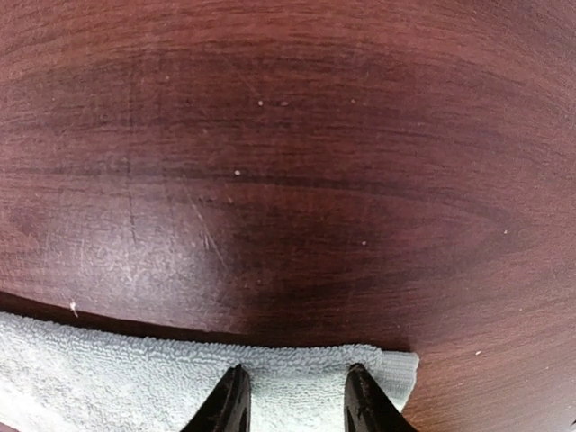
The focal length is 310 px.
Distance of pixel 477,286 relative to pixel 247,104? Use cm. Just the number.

8.8

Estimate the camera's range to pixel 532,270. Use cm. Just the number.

8.6

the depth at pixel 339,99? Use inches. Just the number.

2.5

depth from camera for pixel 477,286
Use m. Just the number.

0.086

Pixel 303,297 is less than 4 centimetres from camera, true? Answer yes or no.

No

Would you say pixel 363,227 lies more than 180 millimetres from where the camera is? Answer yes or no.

No

